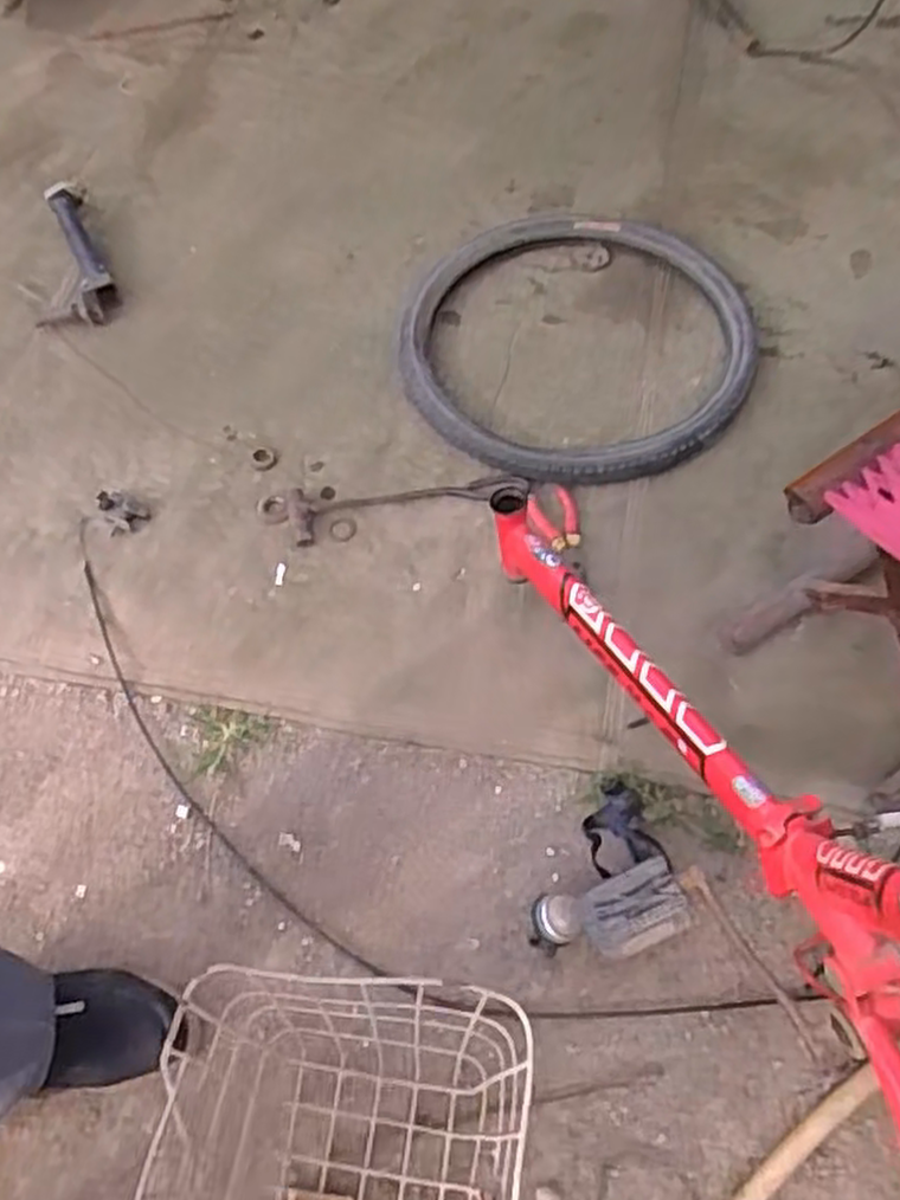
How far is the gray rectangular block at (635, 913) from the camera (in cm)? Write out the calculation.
Edge pixels: (584, 934), (681, 886)
Actual span ~ 10.1 cm
Span in the image = sqrt((681 - 584)**2 + (934 - 886)**2) = 108 px
Focal length ~ 900 px
Distance from the camera = focal length * actual span / span in the image = 900 * 10.1 / 108 = 84.2 cm
